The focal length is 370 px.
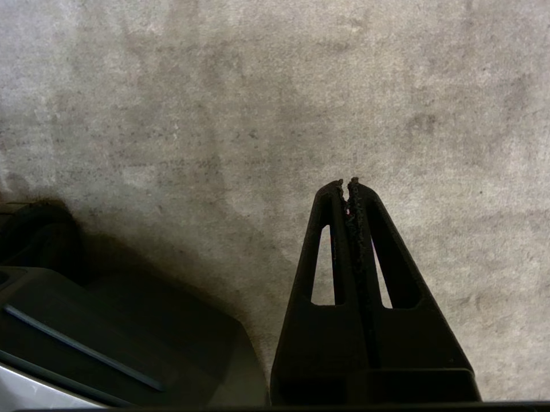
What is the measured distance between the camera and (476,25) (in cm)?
35.3

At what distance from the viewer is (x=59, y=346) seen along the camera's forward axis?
26.4cm

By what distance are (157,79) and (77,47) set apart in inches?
3.27

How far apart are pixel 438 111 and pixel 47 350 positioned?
40.0 cm

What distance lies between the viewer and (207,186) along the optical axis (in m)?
0.45

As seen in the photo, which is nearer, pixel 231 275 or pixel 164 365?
pixel 164 365

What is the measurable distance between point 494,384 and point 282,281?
1.175 feet

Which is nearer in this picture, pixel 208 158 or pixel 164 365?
pixel 164 365

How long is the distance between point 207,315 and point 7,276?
199 millimetres

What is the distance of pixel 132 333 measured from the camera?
305 millimetres

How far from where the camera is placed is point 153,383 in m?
0.29

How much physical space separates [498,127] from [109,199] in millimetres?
452

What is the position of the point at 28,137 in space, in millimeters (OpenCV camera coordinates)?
(-271, -76, 442)

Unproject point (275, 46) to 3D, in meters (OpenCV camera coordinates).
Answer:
(0.002, -0.162, 0.381)

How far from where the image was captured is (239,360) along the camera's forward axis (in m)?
0.40

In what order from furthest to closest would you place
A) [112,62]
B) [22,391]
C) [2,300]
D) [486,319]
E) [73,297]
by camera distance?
[486,319]
[112,62]
[73,297]
[2,300]
[22,391]

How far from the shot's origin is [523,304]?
0.47 meters

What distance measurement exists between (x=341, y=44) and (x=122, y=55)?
0.22 metres

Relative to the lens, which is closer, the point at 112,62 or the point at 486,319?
the point at 112,62

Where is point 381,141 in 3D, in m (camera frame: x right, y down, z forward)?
(0.119, -0.073, 0.405)

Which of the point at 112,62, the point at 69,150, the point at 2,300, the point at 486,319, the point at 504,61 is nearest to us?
the point at 2,300

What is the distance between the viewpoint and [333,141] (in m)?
0.41

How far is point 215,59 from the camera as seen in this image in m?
0.39
